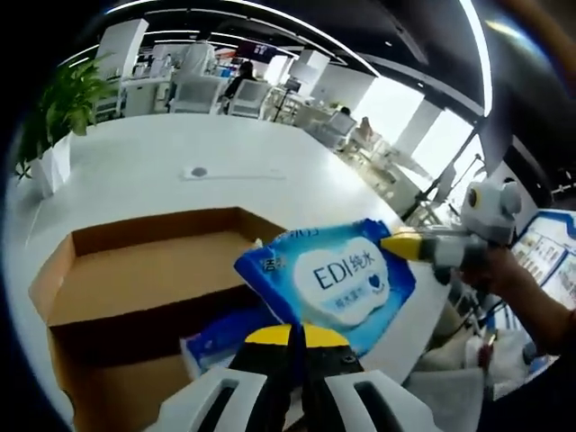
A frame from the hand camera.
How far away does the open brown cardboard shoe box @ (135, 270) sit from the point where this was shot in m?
0.16 m
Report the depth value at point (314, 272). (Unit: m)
0.14 m
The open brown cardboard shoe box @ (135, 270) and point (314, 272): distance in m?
0.20 m
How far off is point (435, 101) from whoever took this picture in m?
2.56 m
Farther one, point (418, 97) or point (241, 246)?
point (418, 97)
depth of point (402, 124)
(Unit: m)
3.33 m
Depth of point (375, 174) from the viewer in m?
3.65 m
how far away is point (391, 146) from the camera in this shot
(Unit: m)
3.67 m
